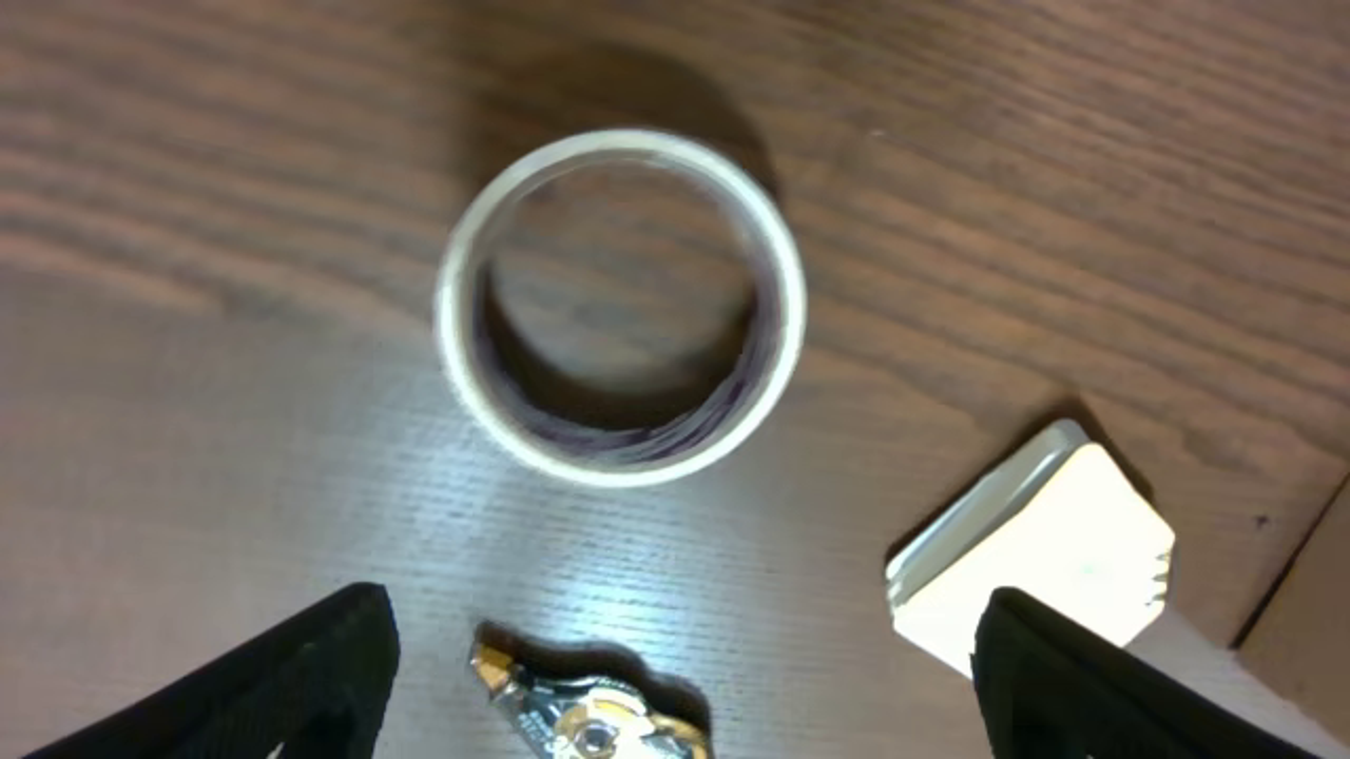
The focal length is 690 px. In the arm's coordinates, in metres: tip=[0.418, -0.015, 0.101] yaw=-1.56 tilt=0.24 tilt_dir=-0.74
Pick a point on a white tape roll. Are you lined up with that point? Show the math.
White tape roll: pixel (583, 454)
Spot straight below the gripper: (614, 392)
Error right in the image ≈ -0.009 m
Error up in the image ≈ -0.012 m
Image right, in the arm's axes = (cos(yaw), sin(yaw)) = (cos(-1.56), sin(-1.56)) = (0.011, -1.000)
Image up, in the arm's axes = (-sin(yaw), cos(yaw)) = (1.000, 0.011)
Move = error right * image right + error up * image up = -0.009 * (0.011, -1.000) + (-0.012) * (1.000, 0.011) = (-0.012, 0.009) m
Target = tip + move = (0.418, -0.015) + (-0.012, 0.009) = (0.406, -0.006) m
Length of the move = sqrt((-0.012)^2 + 0.009^2) = 0.015 m
Lined up (within 0.02 m)? 0.015 < 0.02, so yes
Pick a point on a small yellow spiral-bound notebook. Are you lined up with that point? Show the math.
Small yellow spiral-bound notebook: pixel (1051, 530)
Spot straight below the gripper: (614, 392)
Error right in the image ≈ 0.136 m
Error up in the image ≈ -0.044 m
Image right, in the arm's axes = (cos(yaw), sin(yaw)) = (cos(-1.56), sin(-1.56)) = (0.011, -1.000)
Image up, in the arm's axes = (-sin(yaw), cos(yaw)) = (1.000, 0.011)
Move = error right * image right + error up * image up = 0.136 * (0.011, -1.000) + (-0.044) * (1.000, 0.011) = (-0.043, -0.136) m
Target = tip + move = (0.418, -0.015) + (-0.043, -0.136) = (0.375, -0.151) m
Length of the move = sqrt((-0.043)^2 + (-0.136)^2) = 0.143 m
Lined up (within 0.02 m)? 0.143 >= 0.02, so no
